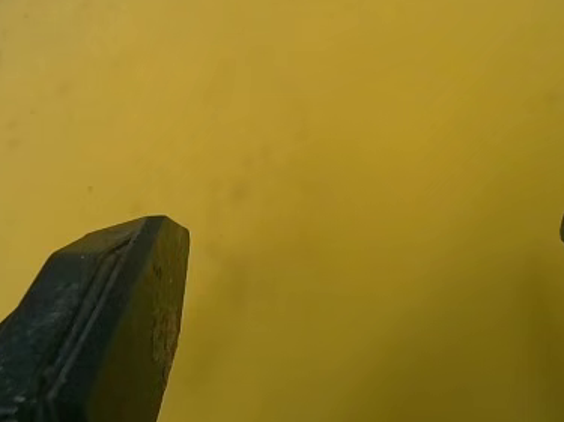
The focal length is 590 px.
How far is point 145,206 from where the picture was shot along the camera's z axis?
0.17 metres

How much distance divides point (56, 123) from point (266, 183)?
0.08 meters

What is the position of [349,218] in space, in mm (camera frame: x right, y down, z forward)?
(16, 2, 143)

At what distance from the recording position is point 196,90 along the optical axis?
0.18 m

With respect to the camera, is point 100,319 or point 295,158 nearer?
point 100,319

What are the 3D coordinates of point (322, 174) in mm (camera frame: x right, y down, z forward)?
(11, -9, 154)

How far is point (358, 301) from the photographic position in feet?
0.41

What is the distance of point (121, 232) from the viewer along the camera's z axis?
88mm

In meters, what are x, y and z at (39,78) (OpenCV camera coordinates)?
(-0.084, -0.046, 0.210)

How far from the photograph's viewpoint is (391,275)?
12.5cm

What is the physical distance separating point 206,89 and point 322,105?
0.127 feet

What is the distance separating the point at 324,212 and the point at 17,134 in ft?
0.38

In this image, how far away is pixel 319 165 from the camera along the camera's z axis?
0.510 feet

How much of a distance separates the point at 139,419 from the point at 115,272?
0.063 feet

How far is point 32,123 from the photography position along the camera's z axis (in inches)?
7.91

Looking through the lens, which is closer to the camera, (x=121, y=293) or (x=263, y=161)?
(x=121, y=293)

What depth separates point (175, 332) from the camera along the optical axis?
0.318ft

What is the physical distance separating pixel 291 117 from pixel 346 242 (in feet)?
0.15

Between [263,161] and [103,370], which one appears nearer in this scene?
[103,370]

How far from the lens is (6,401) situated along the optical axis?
0.06 m
